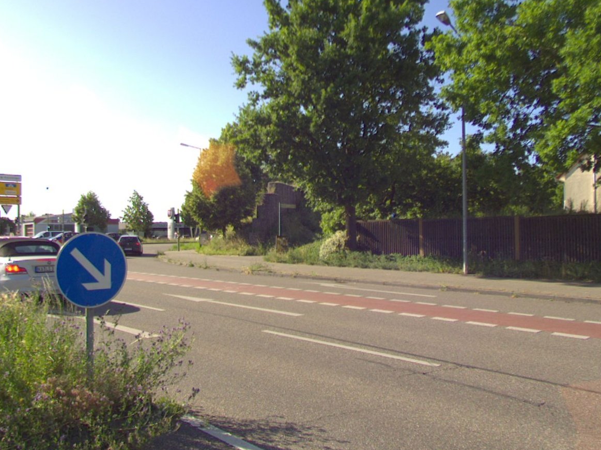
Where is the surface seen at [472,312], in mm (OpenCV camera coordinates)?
(3432, 1702, 10478)

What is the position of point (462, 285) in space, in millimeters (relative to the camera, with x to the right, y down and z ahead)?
(4684, 1684, 15162)

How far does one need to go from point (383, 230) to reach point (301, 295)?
1114 cm

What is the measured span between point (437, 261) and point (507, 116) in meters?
6.20

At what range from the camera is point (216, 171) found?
36.2 metres

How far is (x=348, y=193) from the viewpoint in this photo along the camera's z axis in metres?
21.4

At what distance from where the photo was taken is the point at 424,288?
15.4 m

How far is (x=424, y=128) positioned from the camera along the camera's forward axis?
80.0ft

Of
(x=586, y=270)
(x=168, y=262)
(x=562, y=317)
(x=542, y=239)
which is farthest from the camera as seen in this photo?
(x=168, y=262)

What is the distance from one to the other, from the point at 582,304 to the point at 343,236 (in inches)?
484

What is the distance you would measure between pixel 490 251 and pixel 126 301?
14.3 meters

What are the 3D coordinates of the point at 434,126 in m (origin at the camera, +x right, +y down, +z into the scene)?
(6.26, -4.51, 24.44)

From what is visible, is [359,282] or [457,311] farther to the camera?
[359,282]

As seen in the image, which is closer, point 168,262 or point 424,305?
point 424,305

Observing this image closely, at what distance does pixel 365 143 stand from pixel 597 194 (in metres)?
23.3

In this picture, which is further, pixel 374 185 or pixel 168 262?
pixel 168 262

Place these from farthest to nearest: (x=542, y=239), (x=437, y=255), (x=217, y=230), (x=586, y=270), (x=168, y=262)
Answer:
(x=217, y=230) → (x=168, y=262) → (x=437, y=255) → (x=542, y=239) → (x=586, y=270)

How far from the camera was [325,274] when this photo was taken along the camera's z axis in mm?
19048

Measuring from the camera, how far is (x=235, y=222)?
121 feet

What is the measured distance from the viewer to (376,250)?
938 inches

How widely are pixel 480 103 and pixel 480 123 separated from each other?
3.95 m

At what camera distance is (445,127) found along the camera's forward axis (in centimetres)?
2434

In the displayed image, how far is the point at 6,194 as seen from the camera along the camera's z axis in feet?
125
